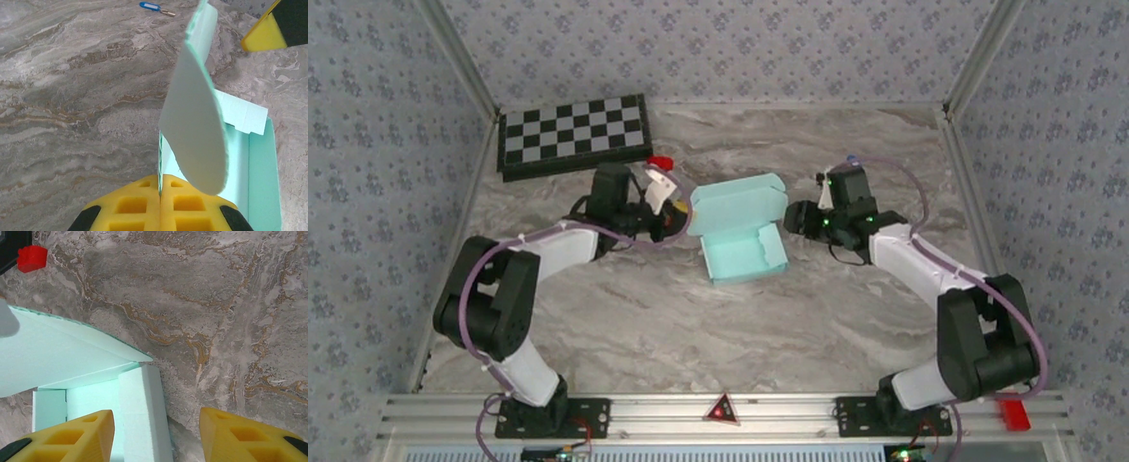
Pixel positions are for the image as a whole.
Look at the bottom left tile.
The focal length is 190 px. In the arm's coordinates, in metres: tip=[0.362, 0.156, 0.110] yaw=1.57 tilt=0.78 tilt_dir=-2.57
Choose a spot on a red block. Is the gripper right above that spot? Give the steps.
Red block: at (33, 257)
Where the gripper would land: (203, 400)
Offset right in the picture ≈ -0.262 m
Offset up in the picture ≈ 0.227 m
Picture right, in the arm's axes = (cos(yaw), sin(yaw)) = (cos(1.57), sin(1.57)) = (0.001, 1.000)
Picture up, in the arm's axes = (-sin(yaw), cos(yaw)) = (-1.000, 0.001)
Move = offset right · picture right + offset up · picture up = -0.262 · (0.001, 1.000) + 0.227 · (-1.000, 0.001) = (-0.227, -0.262) m
Goal = tip + move = (0.362, 0.156) + (-0.227, -0.262) = (0.135, -0.106) m
Distance to move = √((-0.227)² + (-0.262)²) = 0.347 m
Lined up (within 0.02 m)? 0.347 ≥ 0.02, so no
